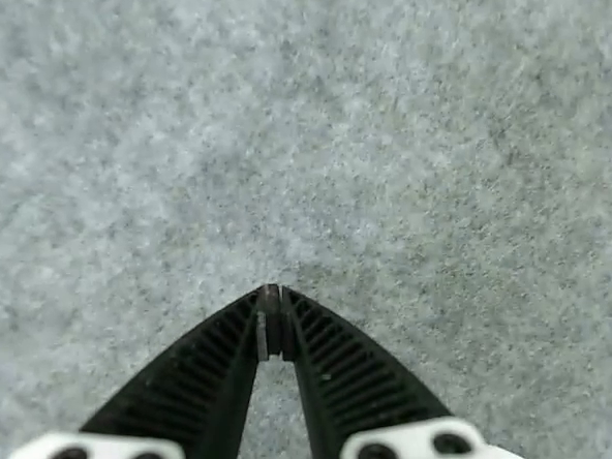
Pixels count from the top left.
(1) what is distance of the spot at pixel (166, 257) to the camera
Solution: 5.2 inches.
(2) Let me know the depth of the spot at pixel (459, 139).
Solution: The camera is 5.4 inches from the spot at pixel (459, 139).
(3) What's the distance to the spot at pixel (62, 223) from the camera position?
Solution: Estimated at 5.0 inches.
